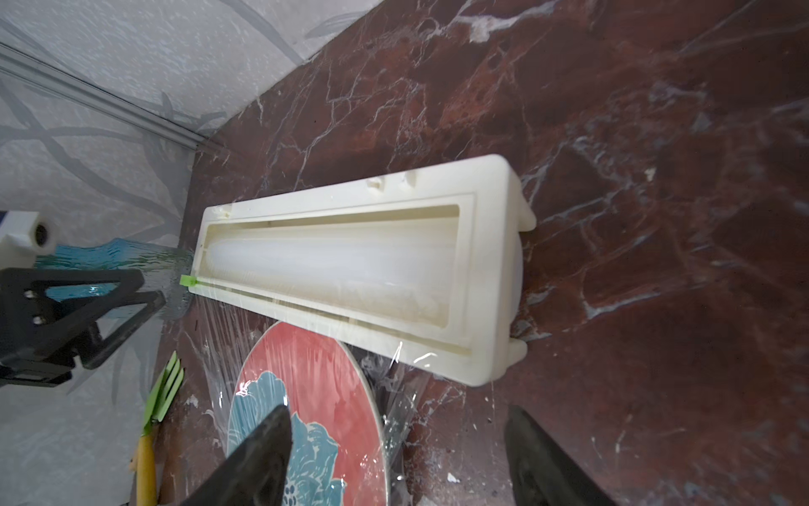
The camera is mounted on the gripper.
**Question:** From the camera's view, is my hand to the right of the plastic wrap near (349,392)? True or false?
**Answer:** true

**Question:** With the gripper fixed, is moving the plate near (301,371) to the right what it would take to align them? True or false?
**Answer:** true

